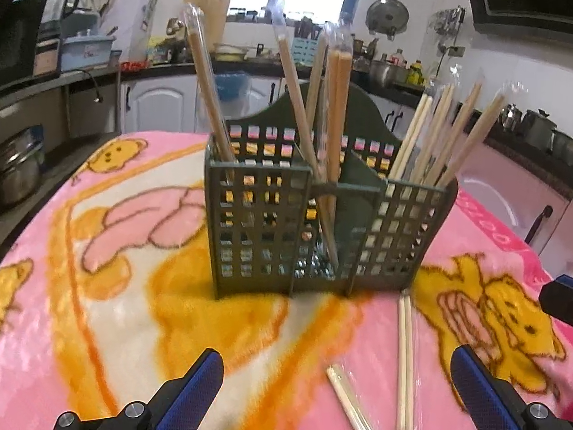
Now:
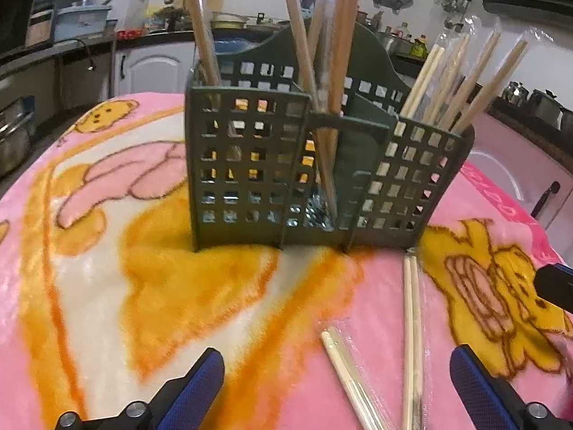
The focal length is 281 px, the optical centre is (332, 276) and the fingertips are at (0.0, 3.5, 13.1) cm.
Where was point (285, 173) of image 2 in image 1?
[292, 234]
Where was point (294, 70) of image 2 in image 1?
[295, 134]
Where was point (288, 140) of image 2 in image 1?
[294, 207]
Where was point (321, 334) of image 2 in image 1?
[327, 370]
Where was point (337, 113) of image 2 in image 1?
[335, 181]
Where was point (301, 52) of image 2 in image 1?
[301, 125]
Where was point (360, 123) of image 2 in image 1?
[355, 189]
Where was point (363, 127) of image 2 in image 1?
[357, 193]
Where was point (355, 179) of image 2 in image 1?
[352, 236]
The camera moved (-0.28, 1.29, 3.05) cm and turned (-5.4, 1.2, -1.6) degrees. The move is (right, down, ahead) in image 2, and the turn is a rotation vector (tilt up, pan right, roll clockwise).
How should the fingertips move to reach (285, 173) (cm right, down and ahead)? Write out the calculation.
Same point in image 1: (292, 234)
Lens distortion: too large to triangulate
Estimated depth ≈ 15.5 cm
Right of the camera ≈ -2.8 cm
Down from the camera ≈ -6.0 cm
Offset = (right, down, depth) - fingertips = (-2.8, -6.0, 15.5) - (0.0, 3.5, 13.1) = (-2.8, -9.5, 2.4) cm
Between the fingers? no
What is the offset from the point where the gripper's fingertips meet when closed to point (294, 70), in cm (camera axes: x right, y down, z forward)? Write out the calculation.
Same point in image 1: (295, 134)
Lens distortion: too large to triangulate
Estimated depth ≈ 16.1 cm
Right of the camera ≈ -2.8 cm
Down from the camera ≈ -14.8 cm
Offset = (right, down, depth) - fingertips = (-2.8, -14.8, 16.1) - (0.0, 3.5, 13.1) = (-2.8, -18.3, 3.0) cm
Between the fingers? no
